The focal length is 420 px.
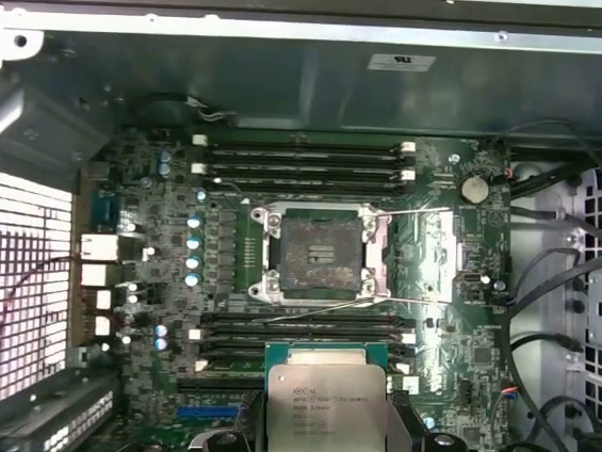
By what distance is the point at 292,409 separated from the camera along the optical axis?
150 millimetres

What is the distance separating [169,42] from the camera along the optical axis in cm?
17.4

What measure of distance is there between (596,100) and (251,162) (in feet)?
0.726

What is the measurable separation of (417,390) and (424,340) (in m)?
0.037

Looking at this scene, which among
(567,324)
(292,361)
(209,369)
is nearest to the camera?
(292,361)

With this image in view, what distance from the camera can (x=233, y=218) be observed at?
0.306 m

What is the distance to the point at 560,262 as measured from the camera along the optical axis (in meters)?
0.332

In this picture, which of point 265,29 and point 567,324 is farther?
point 567,324

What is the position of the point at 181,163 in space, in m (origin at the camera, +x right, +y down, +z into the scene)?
(-0.088, -0.046, 0.313)

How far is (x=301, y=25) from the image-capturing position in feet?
0.548

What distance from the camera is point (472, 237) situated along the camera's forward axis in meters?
0.317

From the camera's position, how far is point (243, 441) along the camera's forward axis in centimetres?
10.4

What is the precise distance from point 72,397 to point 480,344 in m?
0.277

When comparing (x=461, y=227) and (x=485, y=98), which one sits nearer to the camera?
(x=485, y=98)

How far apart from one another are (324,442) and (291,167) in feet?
0.677

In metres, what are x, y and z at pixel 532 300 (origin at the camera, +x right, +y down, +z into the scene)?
(0.152, 0.049, 0.274)

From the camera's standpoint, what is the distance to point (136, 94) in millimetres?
254
